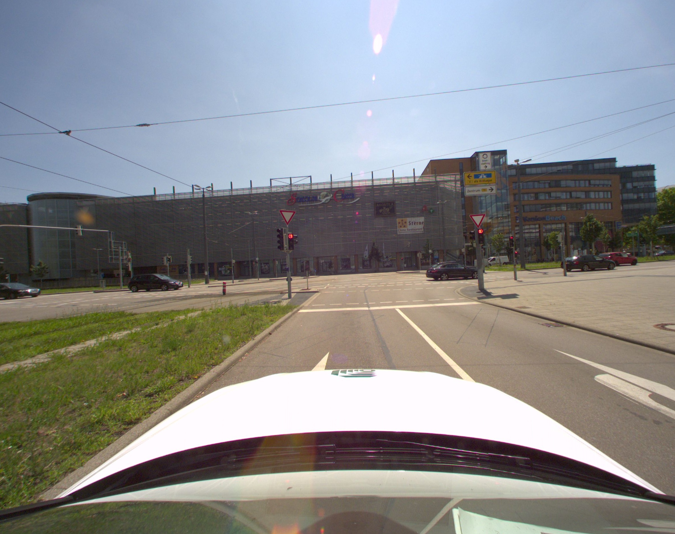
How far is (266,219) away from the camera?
234ft

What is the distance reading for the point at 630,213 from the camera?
2978 inches

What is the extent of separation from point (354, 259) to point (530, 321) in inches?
2486

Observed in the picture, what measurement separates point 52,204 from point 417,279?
328 ft

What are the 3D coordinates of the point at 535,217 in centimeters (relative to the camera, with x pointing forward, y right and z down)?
(7027, 5347, -1320)

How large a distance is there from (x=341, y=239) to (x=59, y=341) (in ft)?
210

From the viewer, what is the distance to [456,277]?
21.9 m

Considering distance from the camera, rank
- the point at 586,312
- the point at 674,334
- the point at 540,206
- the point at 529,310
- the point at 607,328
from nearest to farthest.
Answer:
the point at 674,334, the point at 607,328, the point at 586,312, the point at 529,310, the point at 540,206

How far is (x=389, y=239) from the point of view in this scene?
224 feet

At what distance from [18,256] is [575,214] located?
152271 mm

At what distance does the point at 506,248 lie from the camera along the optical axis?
61.3 metres

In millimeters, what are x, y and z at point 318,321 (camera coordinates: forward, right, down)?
(7643, -511, 1529)

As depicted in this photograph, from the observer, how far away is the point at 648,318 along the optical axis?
5697 millimetres

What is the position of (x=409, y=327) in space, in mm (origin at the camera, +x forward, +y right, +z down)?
(6563, 1785, 1460)

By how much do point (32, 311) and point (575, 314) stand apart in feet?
74.1

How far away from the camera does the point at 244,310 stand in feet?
29.5

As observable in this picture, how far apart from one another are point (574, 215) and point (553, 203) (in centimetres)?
701

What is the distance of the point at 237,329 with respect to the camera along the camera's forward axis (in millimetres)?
6257

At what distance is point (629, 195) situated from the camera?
7522cm

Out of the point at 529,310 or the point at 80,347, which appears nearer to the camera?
the point at 80,347

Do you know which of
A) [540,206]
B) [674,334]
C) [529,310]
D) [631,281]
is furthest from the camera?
[540,206]

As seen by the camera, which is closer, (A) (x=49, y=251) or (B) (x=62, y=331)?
(B) (x=62, y=331)

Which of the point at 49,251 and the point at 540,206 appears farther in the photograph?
the point at 49,251
